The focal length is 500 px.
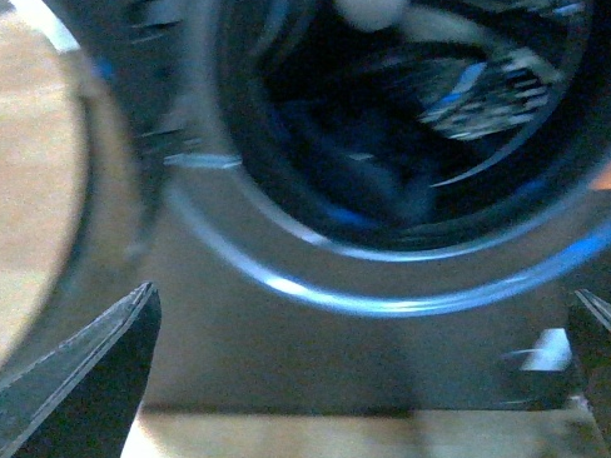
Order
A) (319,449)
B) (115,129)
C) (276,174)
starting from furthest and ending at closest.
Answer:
(319,449) > (276,174) > (115,129)

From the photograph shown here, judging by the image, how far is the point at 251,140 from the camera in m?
0.46

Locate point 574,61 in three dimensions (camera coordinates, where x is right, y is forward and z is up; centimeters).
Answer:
(26.3, 47.7, 16.4)

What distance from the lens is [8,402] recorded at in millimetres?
68

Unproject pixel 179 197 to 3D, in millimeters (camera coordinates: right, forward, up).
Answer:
(-118, 469, 30)

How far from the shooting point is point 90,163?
33.4 cm

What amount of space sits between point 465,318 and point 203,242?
307mm

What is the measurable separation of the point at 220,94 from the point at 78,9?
15.5 centimetres

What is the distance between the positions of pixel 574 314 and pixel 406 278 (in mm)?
444

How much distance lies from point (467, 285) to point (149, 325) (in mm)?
495

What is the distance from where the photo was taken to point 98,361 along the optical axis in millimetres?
77

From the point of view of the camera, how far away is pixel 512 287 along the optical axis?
1.756 ft

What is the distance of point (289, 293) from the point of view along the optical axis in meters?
0.53

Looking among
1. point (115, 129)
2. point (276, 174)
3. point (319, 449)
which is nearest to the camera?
point (115, 129)

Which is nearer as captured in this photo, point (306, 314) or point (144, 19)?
point (144, 19)

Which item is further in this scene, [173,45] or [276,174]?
[276,174]

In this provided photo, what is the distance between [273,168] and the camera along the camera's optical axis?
1.603 feet

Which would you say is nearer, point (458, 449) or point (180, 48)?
point (180, 48)

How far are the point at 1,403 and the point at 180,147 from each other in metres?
0.39

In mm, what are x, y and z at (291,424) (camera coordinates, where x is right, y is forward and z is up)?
(-19, 673, -260)

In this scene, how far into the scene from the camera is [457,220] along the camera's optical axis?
0.54 meters

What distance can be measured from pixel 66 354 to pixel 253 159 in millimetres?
402

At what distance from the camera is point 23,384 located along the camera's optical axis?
71 mm
